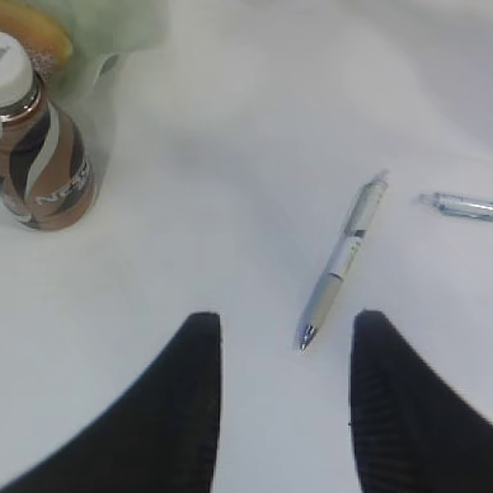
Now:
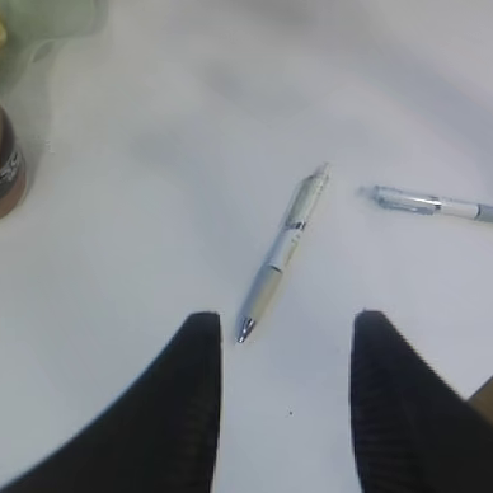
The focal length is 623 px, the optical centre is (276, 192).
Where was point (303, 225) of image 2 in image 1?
[362, 232]
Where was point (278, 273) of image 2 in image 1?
[339, 281]
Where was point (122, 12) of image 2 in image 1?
[182, 24]
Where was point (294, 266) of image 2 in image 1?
[354, 273]
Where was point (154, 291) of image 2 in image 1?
[215, 298]
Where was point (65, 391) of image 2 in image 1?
hidden
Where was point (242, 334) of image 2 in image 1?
[303, 341]
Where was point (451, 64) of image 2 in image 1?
out of view
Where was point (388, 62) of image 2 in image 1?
[447, 67]
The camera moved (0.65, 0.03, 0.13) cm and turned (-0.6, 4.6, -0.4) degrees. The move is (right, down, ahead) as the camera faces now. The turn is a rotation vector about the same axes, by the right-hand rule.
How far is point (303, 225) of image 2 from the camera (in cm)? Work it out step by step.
In image 1: (362, 232)
Lens distortion: small
Corrected for the turn = (362, 232) rotated by (0.6, -4.6, 0.4) degrees = (311, 226)
Disparity in x = 311 - 303 = 8 px, too small to triangulate
Depth by eye: about 44.8 cm
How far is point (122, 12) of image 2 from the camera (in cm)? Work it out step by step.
In image 1: (182, 24)
Lens distortion: small
Corrected for the turn = (182, 24) rotated by (0.6, -4.6, 0.4) degrees = (131, 13)
Disparity in x = 131 - 122 = 9 px, too small to triangulate
Depth by eye: about 48.9 cm
